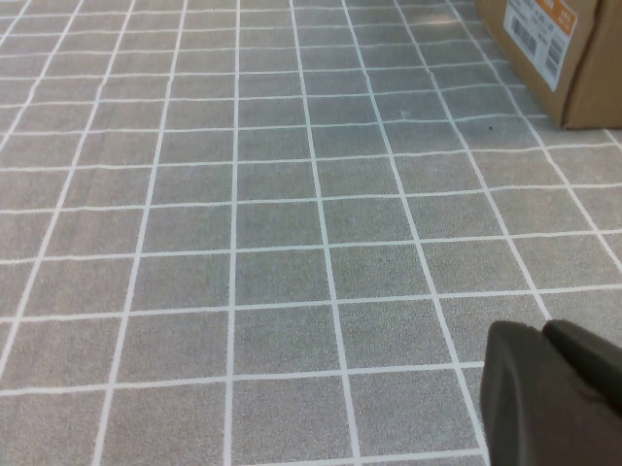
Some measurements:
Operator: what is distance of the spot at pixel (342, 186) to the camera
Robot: 0.342 m
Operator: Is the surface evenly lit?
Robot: It is fairly evenly lit, with a soft shadow near the box at the top right.
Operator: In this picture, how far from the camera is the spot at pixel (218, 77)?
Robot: 0.438 m
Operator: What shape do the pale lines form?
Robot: They form a grid of four-sided cells.
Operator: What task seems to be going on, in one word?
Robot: Unclear
